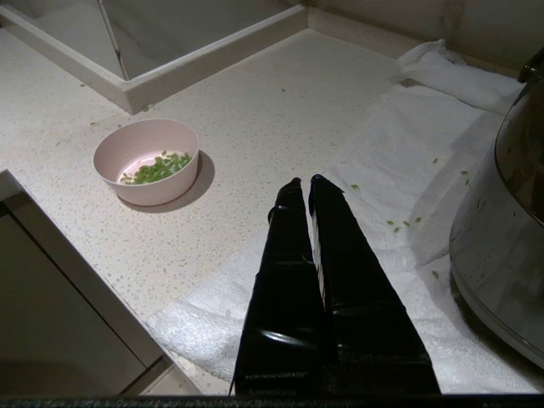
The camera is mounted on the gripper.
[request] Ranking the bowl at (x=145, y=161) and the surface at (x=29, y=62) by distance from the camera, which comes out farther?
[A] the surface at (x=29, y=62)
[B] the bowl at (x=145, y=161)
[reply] [A]
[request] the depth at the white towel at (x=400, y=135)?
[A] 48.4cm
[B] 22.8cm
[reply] [A]
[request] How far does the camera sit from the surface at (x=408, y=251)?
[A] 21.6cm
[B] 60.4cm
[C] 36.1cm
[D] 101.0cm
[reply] [C]
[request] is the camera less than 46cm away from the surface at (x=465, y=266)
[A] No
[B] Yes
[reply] [B]
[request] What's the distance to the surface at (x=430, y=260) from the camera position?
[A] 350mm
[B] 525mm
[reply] [A]
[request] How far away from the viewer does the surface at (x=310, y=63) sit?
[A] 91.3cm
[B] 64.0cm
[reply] [B]
